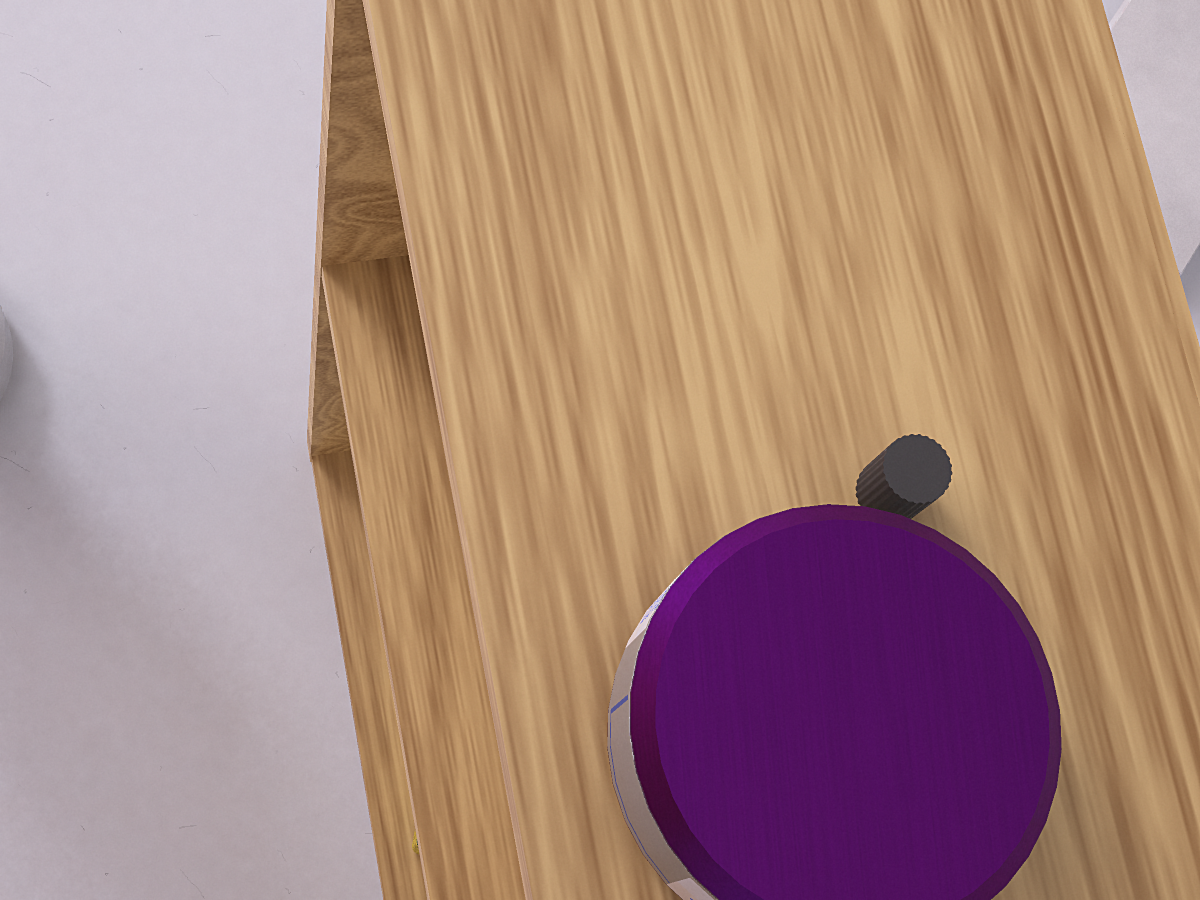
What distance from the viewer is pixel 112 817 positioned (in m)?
0.863

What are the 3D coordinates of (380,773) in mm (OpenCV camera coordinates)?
(-100, 147, 876)

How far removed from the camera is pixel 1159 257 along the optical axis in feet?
1.443

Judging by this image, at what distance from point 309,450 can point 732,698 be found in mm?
577

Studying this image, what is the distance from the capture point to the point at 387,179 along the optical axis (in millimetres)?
610

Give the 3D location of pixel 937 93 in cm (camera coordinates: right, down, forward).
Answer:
(7.8, -8.2, 44.2)

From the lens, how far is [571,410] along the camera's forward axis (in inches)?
16.05

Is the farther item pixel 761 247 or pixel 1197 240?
pixel 1197 240

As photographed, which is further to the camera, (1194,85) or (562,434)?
(1194,85)

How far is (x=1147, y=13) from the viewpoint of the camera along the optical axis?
1025mm

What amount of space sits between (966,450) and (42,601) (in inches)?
22.70

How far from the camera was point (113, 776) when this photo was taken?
867mm

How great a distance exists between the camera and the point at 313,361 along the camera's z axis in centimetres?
78.7

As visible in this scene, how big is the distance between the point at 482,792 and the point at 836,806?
11.41 inches

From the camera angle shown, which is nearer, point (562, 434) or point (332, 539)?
point (562, 434)

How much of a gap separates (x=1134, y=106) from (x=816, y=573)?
2.336 feet

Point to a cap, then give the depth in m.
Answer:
(905, 476), 0.394 m

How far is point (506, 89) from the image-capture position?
425mm
